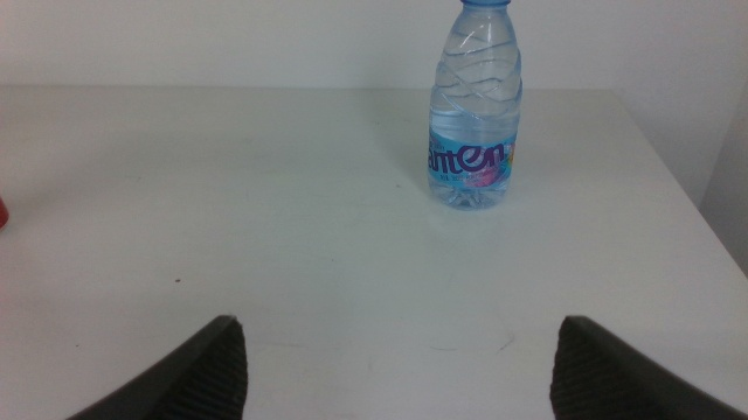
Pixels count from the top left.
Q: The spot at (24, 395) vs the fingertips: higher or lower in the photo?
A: lower
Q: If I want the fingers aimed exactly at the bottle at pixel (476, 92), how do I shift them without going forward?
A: right by 2.4 in, then up by 0.8 in
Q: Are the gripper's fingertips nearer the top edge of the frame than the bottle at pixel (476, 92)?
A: no
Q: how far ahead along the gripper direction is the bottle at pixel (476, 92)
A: 10.2 in
